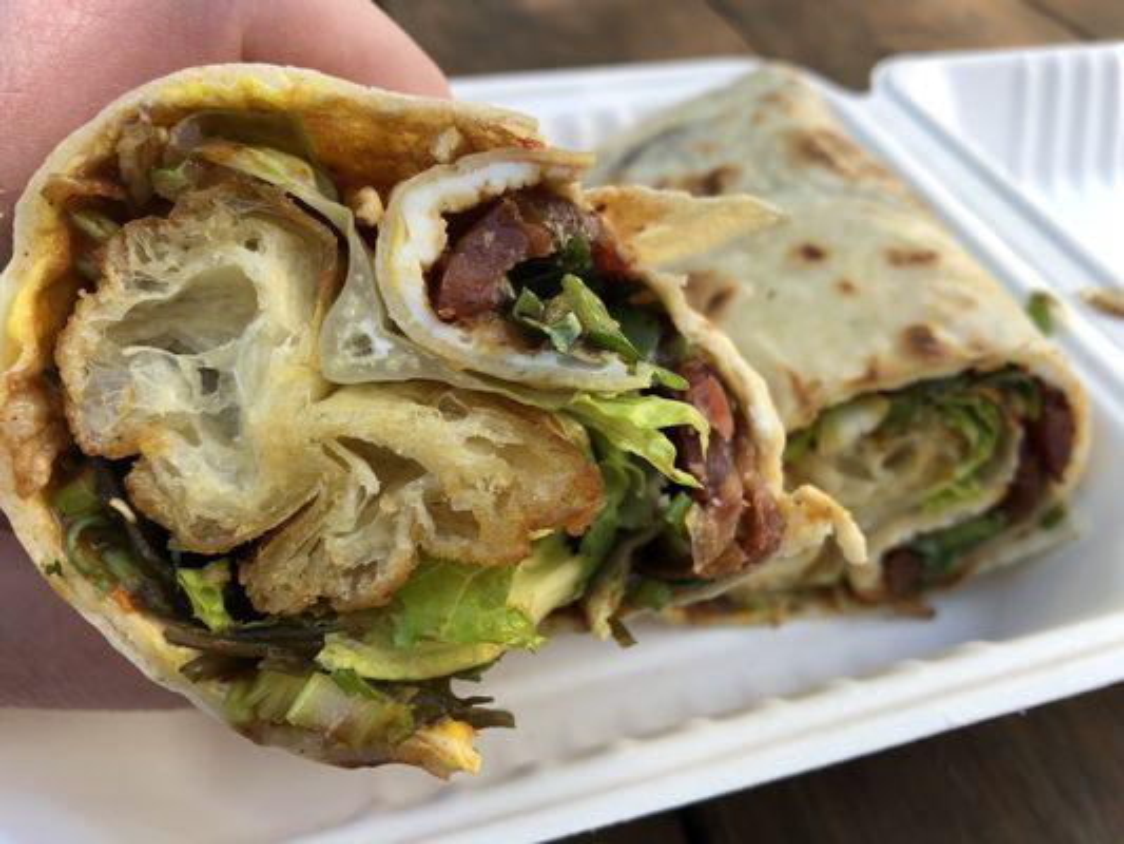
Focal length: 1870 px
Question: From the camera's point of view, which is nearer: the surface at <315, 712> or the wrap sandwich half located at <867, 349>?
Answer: surface at <315, 712>

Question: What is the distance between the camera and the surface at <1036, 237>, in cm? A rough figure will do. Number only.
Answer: 38

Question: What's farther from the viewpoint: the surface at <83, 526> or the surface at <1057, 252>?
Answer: surface at <1057, 252>

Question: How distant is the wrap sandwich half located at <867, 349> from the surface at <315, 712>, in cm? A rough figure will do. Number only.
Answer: 12

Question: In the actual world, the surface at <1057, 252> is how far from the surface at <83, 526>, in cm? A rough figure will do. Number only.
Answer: 22

